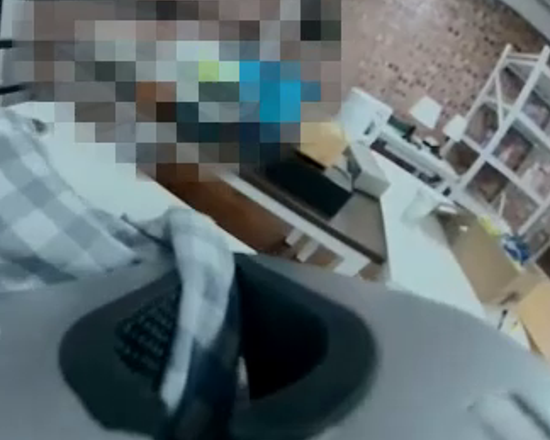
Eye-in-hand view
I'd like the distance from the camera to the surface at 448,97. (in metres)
The surface at 448,97 sits about 2.181 metres away.

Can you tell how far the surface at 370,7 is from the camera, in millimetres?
It's 1863 millimetres away.

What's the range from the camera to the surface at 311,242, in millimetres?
Roughly 1556 millimetres.

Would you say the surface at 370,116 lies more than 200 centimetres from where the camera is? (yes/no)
No.

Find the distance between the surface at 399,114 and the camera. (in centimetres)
The depth is 239.1 centimetres.

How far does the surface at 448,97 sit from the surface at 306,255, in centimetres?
Somewhere around 212.5 centimetres.

